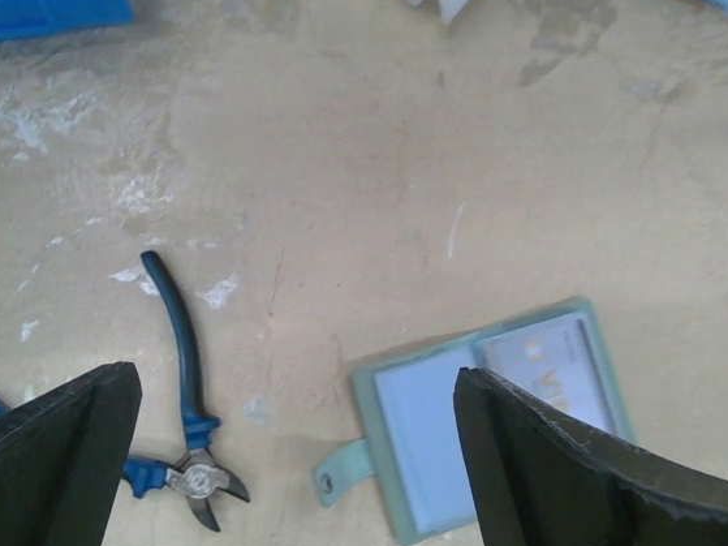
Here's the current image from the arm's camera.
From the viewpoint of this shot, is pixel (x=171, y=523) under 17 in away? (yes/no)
yes
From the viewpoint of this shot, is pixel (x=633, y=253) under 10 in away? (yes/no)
no
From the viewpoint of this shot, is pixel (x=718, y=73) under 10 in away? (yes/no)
no
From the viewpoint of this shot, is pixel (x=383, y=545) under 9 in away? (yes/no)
no
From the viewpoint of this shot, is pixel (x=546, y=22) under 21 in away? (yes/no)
yes
